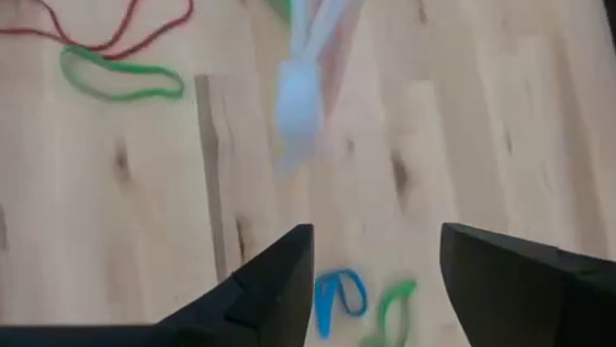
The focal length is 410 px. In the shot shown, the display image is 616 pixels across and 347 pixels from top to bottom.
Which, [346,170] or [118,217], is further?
[346,170]

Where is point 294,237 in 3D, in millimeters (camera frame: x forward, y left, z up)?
(95, 3, -15)

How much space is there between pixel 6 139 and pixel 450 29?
1.041ft

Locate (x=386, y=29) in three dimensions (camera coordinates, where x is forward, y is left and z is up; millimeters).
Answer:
(311, -61, 111)

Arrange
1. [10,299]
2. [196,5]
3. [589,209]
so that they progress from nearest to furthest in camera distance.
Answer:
[10,299]
[196,5]
[589,209]

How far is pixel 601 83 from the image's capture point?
33.8cm

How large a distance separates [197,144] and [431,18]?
0.204m

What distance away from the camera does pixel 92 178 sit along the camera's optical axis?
0.266m

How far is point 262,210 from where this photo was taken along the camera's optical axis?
0.917 feet

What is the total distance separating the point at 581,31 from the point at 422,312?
10.99 inches

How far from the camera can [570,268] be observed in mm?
66

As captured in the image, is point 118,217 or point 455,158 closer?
point 118,217

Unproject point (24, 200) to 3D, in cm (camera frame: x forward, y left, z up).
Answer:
(25.9, 17.1, -1.6)

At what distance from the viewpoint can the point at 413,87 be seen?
1.013ft

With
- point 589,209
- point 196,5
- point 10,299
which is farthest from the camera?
point 589,209

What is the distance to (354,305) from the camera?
11.01 inches

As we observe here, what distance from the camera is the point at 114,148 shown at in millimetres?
271

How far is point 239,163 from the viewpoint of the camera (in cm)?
28.1

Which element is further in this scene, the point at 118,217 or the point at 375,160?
the point at 375,160

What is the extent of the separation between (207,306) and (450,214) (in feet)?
0.873

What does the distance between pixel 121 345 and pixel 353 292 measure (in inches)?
10.18

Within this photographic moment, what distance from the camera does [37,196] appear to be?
0.261 m
